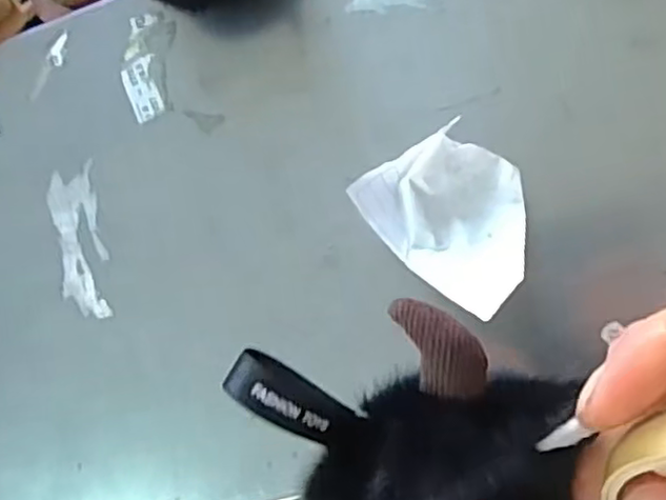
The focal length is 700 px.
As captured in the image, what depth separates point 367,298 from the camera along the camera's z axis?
0.994 ft

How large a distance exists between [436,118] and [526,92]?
39 mm

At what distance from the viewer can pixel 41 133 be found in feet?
1.159

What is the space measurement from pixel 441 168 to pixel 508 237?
3.9cm

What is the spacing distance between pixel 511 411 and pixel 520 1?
0.190 meters

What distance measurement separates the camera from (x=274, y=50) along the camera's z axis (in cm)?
31.7

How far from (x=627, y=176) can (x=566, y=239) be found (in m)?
0.035

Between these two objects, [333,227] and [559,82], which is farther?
[333,227]

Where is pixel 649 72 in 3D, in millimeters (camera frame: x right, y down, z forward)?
(127, -71, 267)

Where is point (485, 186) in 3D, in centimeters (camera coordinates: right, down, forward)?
(6.4, -2.6, 28.2)

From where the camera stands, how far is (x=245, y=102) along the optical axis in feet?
1.054

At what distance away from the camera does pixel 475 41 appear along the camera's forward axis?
290 millimetres

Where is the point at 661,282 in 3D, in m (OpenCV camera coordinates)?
(0.132, 0.013, 0.266)

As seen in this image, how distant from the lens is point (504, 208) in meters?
0.280

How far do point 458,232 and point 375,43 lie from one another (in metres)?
0.088

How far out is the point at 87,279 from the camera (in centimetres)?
34.5

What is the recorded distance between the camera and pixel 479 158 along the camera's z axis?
278 mm

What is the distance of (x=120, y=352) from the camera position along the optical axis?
0.342 m

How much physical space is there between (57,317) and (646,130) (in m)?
0.275
